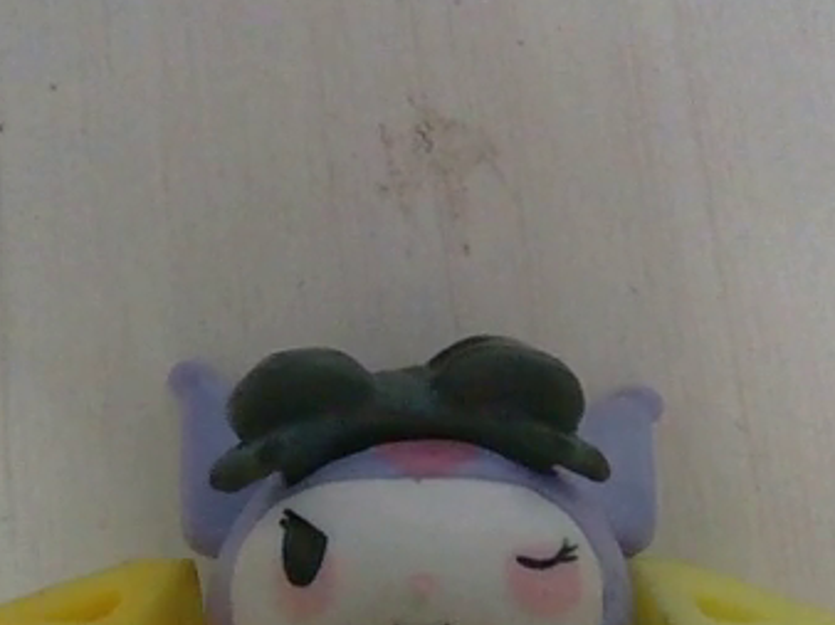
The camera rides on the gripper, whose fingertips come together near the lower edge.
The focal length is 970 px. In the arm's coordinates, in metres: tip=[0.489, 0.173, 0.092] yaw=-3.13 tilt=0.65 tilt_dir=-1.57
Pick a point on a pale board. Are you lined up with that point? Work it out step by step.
Pale board: pixel (401, 40)
Spot straight below the gripper: (409, 608)
Offset right in the image ≈ -0.001 m
Offset up in the image ≈ 0.061 m
Image right, in the arm's axes = (cos(yaw), sin(yaw)) = (cos(-3.13), sin(-3.13)) = (-1.000, -0.012)
Image up, in the arm's axes = (-sin(yaw), cos(yaw)) = (0.012, -1.000)
Move = offset right * image right + offset up * image up = -0.001 * (-1.000, -0.012) + 0.061 * (0.012, -1.000) = (0.002, -0.061) m
Target = tip + move = (0.489, 0.173) + (0.002, -0.061) = (0.491, 0.112) m
Distance to move = sqrt(0.002^2 + (-0.061)^2) = 0.061 m
Lined up (within 0.02 m)? 0.061 >= 0.02, so no
